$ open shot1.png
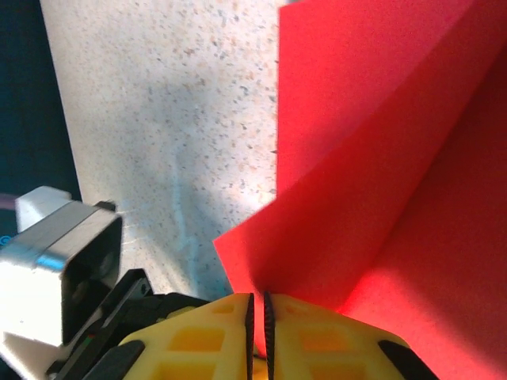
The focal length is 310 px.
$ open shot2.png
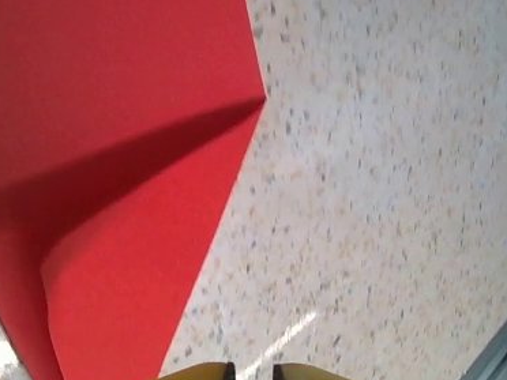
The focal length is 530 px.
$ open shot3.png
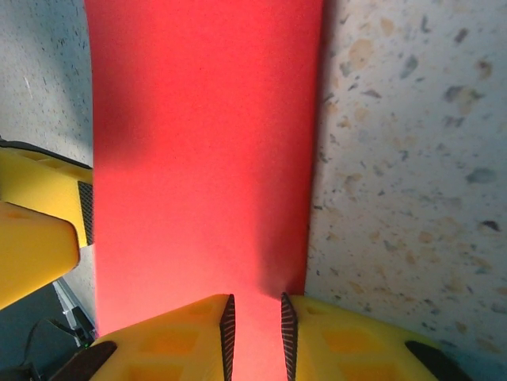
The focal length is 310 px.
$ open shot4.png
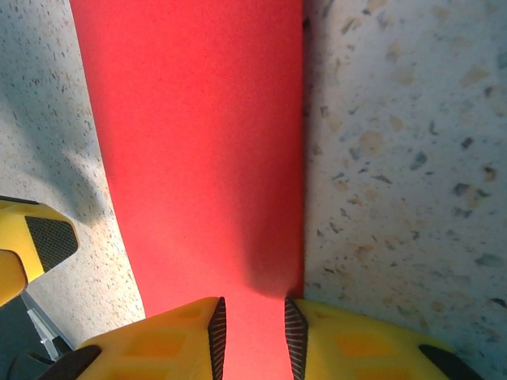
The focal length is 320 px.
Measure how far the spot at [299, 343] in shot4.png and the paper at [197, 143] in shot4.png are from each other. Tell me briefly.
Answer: Somewhere around 6.0cm.
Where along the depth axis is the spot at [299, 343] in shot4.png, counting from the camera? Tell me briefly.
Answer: About 7.6cm.
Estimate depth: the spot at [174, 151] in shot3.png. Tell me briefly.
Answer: About 9.7cm.
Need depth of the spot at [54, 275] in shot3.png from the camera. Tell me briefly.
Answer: Estimated at 9.2cm.
